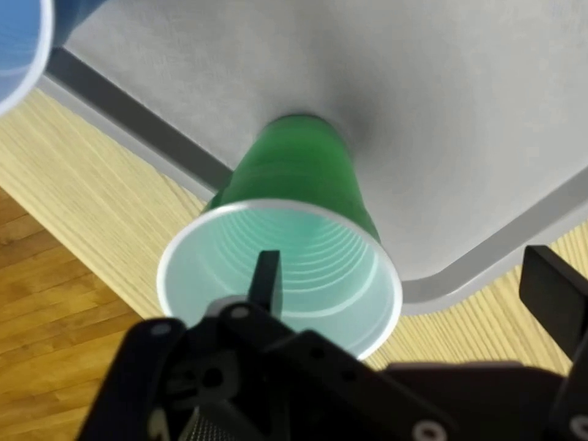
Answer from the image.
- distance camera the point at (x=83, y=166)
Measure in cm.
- Looks like 28.7 cm.
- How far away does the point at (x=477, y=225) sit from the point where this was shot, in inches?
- The camera is 11.2 in from the point at (x=477, y=225).
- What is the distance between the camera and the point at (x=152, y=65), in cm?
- Its depth is about 24.4 cm.
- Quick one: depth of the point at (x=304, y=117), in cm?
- The depth is 24.9 cm.
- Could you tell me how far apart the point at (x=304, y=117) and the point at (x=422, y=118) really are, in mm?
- Around 66 mm, point to point.
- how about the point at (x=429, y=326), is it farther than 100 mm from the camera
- yes
